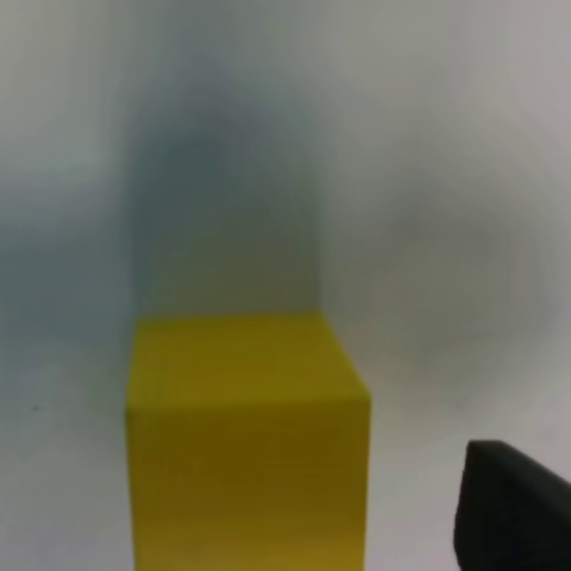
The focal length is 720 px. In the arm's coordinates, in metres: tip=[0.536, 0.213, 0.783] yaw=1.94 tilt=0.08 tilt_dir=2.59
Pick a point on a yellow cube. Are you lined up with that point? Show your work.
Yellow cube: at (249, 441)
Going straight down, the gripper lands at: (216, 465)
Gap right in the picture: about 0.004 m
Gap up in the picture: about 0.008 m
Picture right, in the arm's axes = (cos(yaw), sin(yaw)) = (cos(1.94), sin(1.94)) = (-0.361, 0.933)
Picture up, in the arm's axes = (-sin(yaw), cos(yaw)) = (-0.933, -0.361)
Move = gap right * picture right + gap up * picture up = 0.004 * (-0.361, 0.933) + 0.008 * (-0.933, -0.361) = (-0.009, 0.001) m
Target = tip + move = (0.536, 0.213) + (-0.009, 0.001) = (0.527, 0.214) m
Distance to move = sqrt((-0.009)^2 + 0.001^2) = 0.009 m
Lined up (within 0.02 m)? 0.009 < 0.02, so yes
